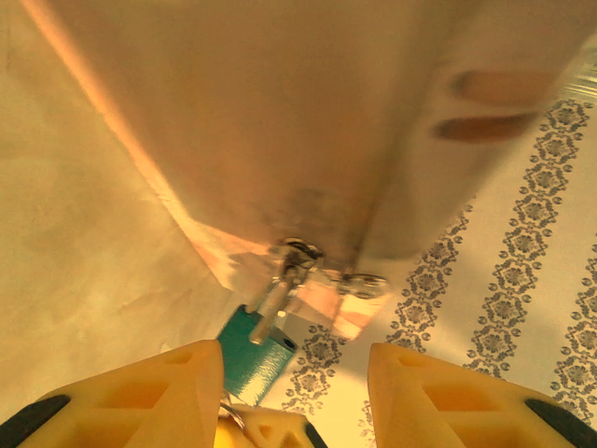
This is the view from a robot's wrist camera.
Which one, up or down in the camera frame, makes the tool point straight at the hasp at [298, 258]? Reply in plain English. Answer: To be aimed dead at the hasp at [298, 258], I should move in my camera view up.
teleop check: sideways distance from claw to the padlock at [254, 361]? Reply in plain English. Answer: The lateral offset of the padlock at [254, 361] from the gripper fingertips is 1.3 cm to the left.
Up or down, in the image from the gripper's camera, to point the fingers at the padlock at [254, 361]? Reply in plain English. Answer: Aiming the end effector at the padlock at [254, 361] requires, in the camera image, a move down.
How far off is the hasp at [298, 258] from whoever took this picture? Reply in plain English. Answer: The picture puts the hasp at [298, 258] at a depth of 11.1 cm.
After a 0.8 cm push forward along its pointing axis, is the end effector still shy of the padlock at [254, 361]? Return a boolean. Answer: true
